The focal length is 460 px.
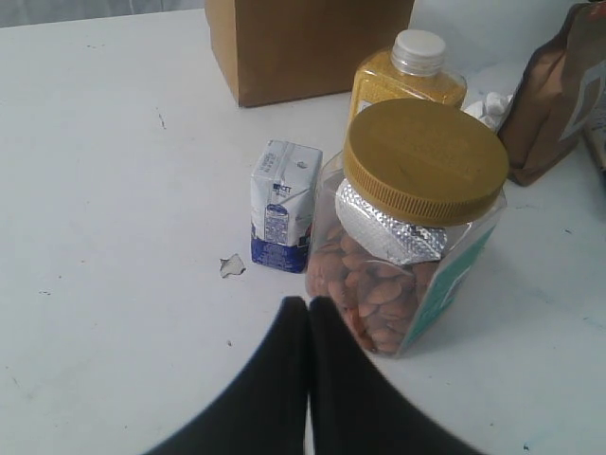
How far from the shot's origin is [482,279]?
1.306 ft

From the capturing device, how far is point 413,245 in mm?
256

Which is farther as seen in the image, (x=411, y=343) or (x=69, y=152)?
(x=69, y=152)

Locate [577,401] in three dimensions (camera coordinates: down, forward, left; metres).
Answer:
(0.136, 0.329, -0.192)

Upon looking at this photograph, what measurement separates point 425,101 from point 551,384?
0.726 feet

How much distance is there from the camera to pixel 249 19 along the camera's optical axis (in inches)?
17.59

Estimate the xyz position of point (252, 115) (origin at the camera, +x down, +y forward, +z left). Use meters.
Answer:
(-0.104, 0.529, 0.056)

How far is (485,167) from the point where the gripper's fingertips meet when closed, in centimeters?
17.6

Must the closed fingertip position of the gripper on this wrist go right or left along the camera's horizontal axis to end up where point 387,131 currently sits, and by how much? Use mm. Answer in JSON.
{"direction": "right", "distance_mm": 48}

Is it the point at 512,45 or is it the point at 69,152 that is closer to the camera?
the point at 69,152

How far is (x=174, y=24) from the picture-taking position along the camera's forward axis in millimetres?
666

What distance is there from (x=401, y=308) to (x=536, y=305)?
0.158 meters

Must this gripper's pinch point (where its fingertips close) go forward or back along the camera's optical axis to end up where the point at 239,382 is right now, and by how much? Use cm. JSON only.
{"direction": "back", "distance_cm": 4.1}

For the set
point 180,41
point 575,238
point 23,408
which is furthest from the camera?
point 180,41

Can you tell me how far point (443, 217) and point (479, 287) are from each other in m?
0.178

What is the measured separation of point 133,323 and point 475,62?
0.564m

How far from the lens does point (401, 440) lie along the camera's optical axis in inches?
2.42

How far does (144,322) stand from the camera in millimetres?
342

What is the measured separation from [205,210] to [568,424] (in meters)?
0.321

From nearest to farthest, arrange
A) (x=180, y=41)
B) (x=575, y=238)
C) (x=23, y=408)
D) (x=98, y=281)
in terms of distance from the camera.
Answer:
1. (x=23, y=408)
2. (x=98, y=281)
3. (x=575, y=238)
4. (x=180, y=41)

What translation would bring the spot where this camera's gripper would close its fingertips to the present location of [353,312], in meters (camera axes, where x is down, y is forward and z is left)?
(0.043, 0.209, -0.035)

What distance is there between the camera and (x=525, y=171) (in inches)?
18.73

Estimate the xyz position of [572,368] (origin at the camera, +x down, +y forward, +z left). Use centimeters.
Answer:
(11.9, 34.7, -19.9)

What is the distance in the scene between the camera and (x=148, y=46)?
61.7 cm

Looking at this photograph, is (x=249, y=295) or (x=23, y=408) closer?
(x=23, y=408)

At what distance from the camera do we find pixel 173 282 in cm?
36.8

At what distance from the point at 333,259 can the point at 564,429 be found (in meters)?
0.192
